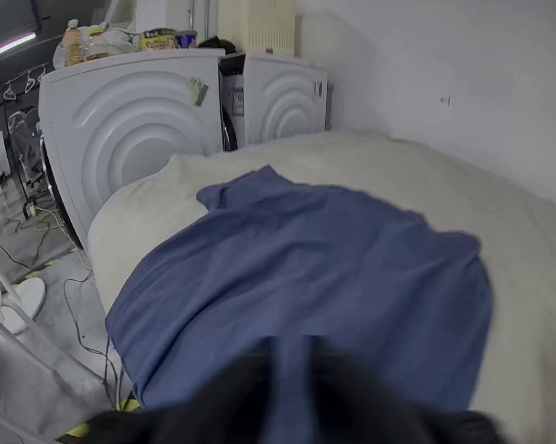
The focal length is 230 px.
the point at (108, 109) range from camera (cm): 45.9
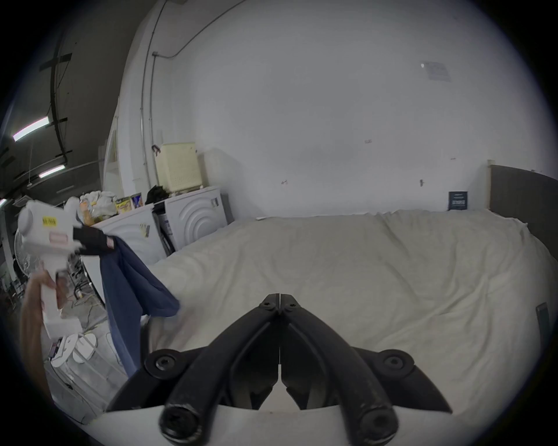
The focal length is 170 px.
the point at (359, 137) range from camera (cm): 88.9
